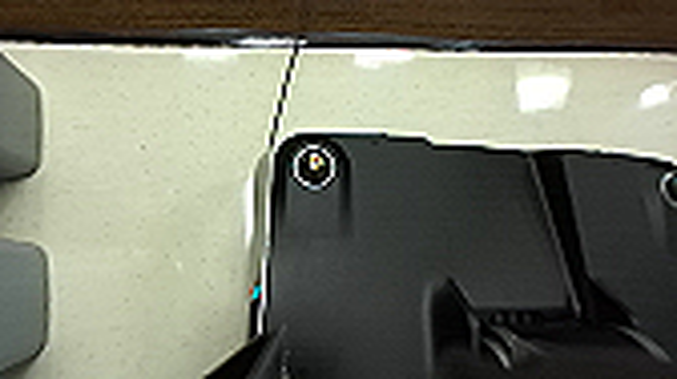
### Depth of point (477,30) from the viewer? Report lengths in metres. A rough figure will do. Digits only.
0.92

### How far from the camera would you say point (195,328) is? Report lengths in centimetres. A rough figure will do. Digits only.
66

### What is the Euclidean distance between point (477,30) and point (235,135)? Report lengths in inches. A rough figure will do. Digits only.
26

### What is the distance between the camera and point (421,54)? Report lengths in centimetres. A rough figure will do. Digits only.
87

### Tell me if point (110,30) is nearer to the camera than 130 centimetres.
yes

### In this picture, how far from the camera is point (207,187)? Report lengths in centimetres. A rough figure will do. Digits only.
72

